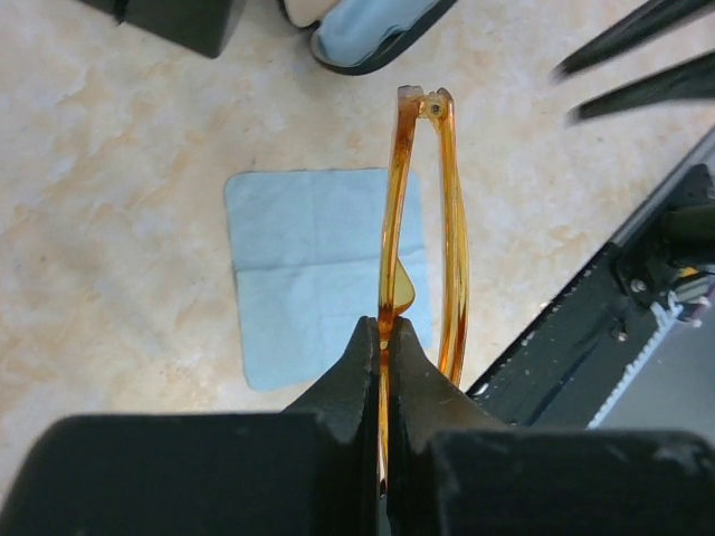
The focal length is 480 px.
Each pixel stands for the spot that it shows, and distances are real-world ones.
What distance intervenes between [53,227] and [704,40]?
66.8cm

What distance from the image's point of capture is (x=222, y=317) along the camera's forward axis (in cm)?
29.3

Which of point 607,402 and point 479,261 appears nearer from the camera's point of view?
point 479,261

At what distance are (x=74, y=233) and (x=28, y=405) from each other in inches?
3.52

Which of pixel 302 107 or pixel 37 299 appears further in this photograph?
pixel 302 107

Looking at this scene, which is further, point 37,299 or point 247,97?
point 247,97

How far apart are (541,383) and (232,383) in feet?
0.870

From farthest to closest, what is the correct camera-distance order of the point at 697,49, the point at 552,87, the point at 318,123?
the point at 697,49
the point at 552,87
the point at 318,123

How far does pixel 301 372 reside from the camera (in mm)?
315

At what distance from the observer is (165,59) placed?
27.6cm

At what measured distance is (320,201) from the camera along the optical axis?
12.57 inches

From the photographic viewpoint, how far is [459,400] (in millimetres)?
84

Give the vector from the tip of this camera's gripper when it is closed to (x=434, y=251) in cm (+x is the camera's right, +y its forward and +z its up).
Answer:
(4.9, 21.3, 3.1)

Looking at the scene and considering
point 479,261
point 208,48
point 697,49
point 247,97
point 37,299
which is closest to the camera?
point 37,299

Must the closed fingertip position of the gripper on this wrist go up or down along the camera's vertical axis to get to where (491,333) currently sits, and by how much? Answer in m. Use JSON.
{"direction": "down", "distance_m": 0.034}

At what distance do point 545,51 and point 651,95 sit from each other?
13.26 inches

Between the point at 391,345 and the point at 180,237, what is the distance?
7.86 inches

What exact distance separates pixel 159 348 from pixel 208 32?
175 millimetres

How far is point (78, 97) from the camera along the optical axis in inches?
10.15

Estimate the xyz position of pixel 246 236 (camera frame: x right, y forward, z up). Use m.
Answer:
(-0.067, 0.298, 0.019)

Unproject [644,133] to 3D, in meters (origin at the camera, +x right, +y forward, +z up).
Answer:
(0.297, 0.479, 0.139)

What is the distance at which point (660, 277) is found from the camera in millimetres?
477

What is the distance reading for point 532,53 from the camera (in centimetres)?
40.5

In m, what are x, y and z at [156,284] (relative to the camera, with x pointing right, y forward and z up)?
(-0.112, 0.277, -0.009)

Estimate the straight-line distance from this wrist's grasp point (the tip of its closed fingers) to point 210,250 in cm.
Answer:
17.2

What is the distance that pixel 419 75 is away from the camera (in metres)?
0.353

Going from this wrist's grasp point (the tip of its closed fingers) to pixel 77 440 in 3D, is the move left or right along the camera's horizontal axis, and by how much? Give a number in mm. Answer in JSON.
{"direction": "left", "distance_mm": 28}
